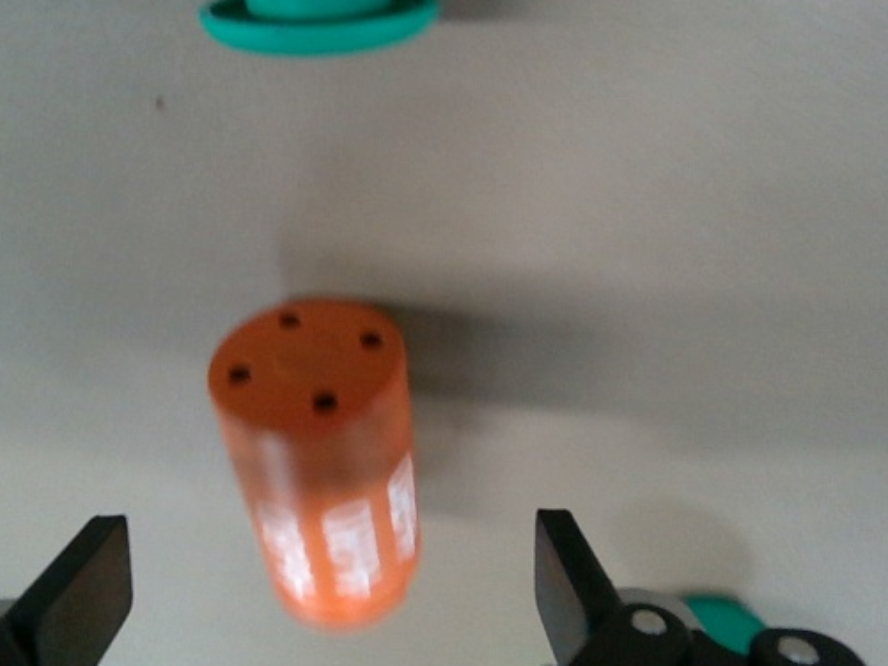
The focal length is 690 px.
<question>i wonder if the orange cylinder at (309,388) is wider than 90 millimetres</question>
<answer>no</answer>
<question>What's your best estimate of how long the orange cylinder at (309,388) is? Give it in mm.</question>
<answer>Tip to tip, the orange cylinder at (309,388) measures about 87 millimetres.</answer>
